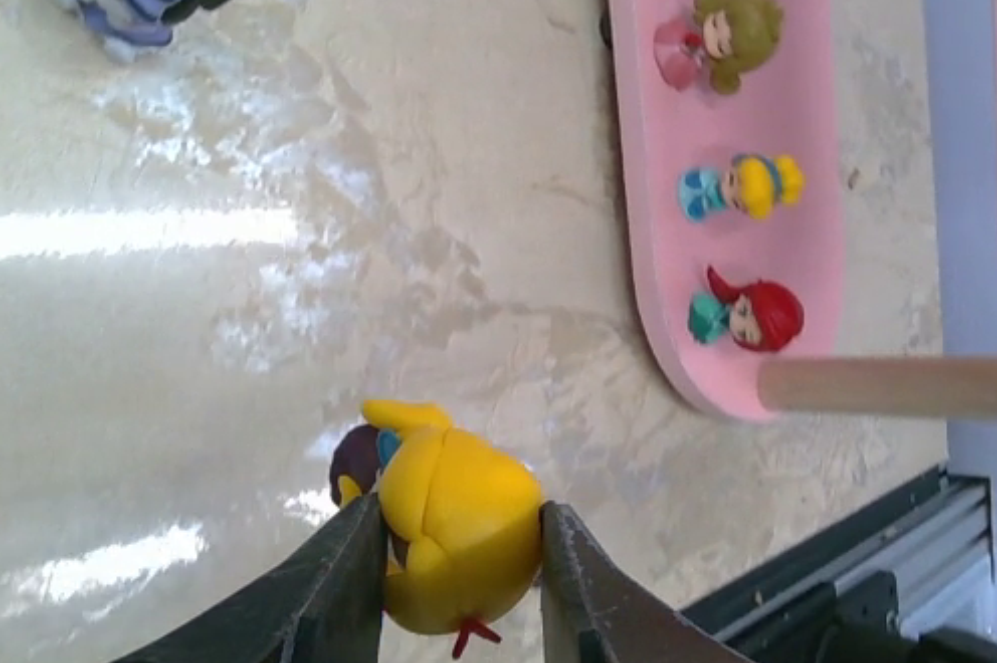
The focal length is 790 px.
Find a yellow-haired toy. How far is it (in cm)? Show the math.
Position in the image: (459, 499)
Edge pixels: (386, 596), (483, 440)
Span in pixels = sqrt((483 - 386)^2 + (596 - 440)^2) = 184 px
Physical span ≈ 3.4 cm
Distance from the camera = focal length * physical span / span in pixels = 790 * 3.4 / 184 = 14.6 cm
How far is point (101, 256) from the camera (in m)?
0.252
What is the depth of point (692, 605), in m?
0.449
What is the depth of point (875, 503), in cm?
58.8
